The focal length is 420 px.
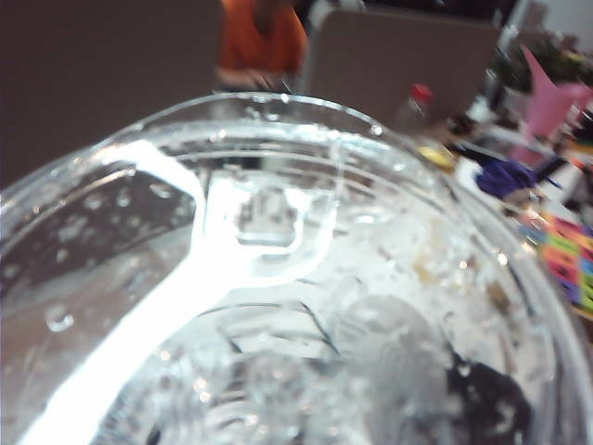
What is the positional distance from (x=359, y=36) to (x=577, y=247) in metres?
0.545

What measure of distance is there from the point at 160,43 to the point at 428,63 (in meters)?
0.663

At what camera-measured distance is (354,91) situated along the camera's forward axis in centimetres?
80.6

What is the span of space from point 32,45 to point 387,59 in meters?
0.636

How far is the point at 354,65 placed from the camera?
0.769 metres

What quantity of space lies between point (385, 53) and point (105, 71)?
1.846ft

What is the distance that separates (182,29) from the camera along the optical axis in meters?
0.452

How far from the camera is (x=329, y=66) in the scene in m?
0.726

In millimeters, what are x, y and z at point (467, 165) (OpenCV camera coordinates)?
(456, -163, 1181)

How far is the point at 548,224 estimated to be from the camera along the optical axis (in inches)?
32.66

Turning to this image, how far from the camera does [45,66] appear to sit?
37.1 cm

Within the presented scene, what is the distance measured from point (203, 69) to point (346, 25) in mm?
315

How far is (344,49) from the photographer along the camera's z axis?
0.729 meters

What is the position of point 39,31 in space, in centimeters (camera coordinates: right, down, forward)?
(-22.2, -16.0, 35.2)

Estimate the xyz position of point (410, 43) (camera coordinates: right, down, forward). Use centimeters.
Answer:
(21.3, -36.1, 84.5)

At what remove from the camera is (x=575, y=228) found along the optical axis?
83.9 centimetres

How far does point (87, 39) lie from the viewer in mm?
384
